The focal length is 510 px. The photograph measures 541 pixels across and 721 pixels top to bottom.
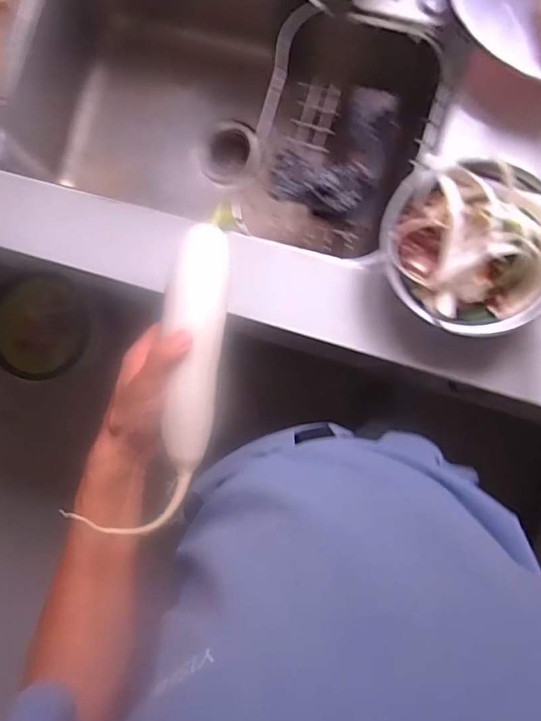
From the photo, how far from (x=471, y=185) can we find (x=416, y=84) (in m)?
0.234

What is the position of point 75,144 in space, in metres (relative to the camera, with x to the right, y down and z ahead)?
(-0.362, -0.396, 0.905)

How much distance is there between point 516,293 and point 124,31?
78.6 cm

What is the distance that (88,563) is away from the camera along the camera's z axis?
0.384 m

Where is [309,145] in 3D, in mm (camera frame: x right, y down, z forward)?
(56, -331, 797)

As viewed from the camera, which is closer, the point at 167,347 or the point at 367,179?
the point at 167,347

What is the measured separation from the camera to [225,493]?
458 mm

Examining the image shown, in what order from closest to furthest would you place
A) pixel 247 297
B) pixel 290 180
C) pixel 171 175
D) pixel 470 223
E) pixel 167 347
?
pixel 167 347
pixel 470 223
pixel 247 297
pixel 290 180
pixel 171 175

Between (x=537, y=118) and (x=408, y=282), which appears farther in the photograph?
(x=537, y=118)

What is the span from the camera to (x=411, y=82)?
2.451 feet

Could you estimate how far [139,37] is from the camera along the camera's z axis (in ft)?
2.913

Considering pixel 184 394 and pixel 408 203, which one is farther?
pixel 408 203

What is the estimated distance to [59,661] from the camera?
36.0 cm

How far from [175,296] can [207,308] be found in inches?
1.12

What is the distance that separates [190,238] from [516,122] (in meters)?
0.523

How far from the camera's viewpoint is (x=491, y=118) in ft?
2.415

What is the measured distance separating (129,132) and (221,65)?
202mm

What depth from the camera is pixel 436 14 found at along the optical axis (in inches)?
28.63

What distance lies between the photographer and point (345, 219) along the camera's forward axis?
0.778 meters

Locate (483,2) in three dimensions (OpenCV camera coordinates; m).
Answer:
(0.250, -0.428, 0.641)

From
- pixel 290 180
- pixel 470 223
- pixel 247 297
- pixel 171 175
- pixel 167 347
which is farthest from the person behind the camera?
pixel 171 175

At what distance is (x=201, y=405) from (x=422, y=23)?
649mm

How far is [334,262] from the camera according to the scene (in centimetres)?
66.8
